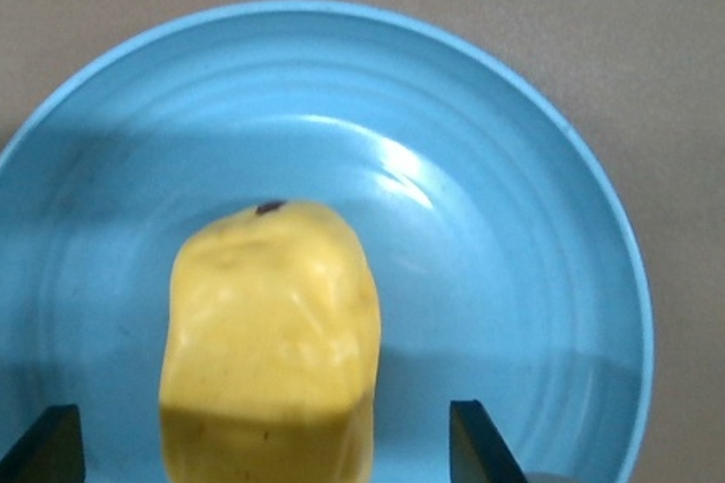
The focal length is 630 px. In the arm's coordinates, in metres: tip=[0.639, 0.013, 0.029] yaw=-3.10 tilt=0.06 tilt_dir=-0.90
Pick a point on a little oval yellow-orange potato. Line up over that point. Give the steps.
Little oval yellow-orange potato: pixel (273, 331)
Where the gripper would land: (265, 415)
Gap right in the picture ~ 0.003 m
Gap up in the picture ~ 0.027 m
Picture right, in the arm's axes = (cos(yaw), sin(yaw)) = (cos(-3.10), sin(-3.10)) = (-0.999, -0.042)
Picture up, in the arm's axes = (-sin(yaw), cos(yaw)) = (0.042, -0.999)
Move = gap right * picture right + gap up * picture up = 0.003 * (-0.999, -0.042) + 0.027 * (0.042, -0.999) = (-0.002, -0.027) m
New position = tip + move = (0.639, 0.013) + (-0.002, -0.027) = (0.637, -0.014) m
Distance to move = sqrt((-0.002)**2 + (-0.027)**2) = 0.027 m
Already lined up (within 0.02 m)? 0.027 >= 0.02, so no
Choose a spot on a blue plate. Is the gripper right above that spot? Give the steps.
Blue plate: pixel (356, 109)
Where the gripper would land: (265, 415)
Gap right in the picture ~ 0.024 m
Gap up in the picture ~ 0.081 m
Picture right, in the arm's axes = (cos(yaw), sin(yaw)) = (cos(-3.10), sin(-3.10)) = (-0.999, -0.042)
Picture up, in the arm's axes = (-sin(yaw), cos(yaw)) = (0.042, -0.999)
Move = gap right * picture right + gap up * picture up = 0.024 * (-0.999, -0.042) + 0.081 * (0.042, -0.999) = (-0.021, -0.082) m
New position = tip + move = (0.639, 0.013) + (-0.021, -0.082) = (0.618, -0.069) m
Distance to move = sqrt((-0.021)**2 + (-0.082)**2) = 0.085 m
Lined up (within 0.02 m)? 0.085 >= 0.02, so no
